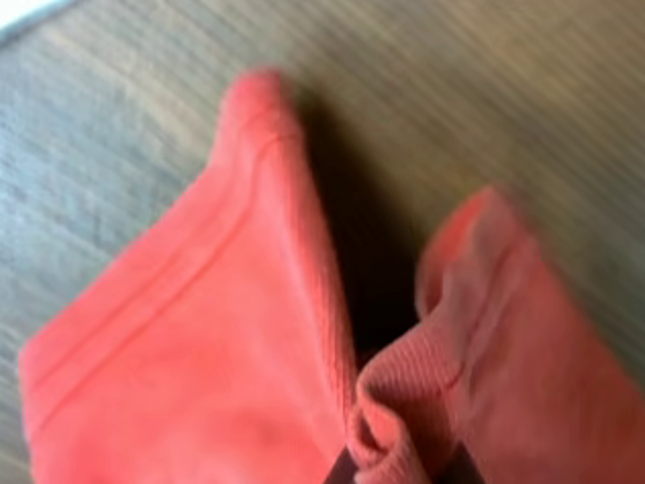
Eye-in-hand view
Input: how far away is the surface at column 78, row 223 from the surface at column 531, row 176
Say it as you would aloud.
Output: ninety-five millimetres
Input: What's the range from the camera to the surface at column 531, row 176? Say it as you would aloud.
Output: one hundred twenty-six millimetres
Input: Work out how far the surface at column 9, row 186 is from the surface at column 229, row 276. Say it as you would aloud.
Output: fifty millimetres
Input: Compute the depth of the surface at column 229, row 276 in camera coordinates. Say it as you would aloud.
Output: one hundred forty millimetres
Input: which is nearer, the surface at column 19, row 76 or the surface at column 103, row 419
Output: the surface at column 19, row 76
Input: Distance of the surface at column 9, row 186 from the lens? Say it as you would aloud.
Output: one hundred forty-seven millimetres
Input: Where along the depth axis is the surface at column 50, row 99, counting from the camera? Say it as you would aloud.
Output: one hundred thirty-seven millimetres
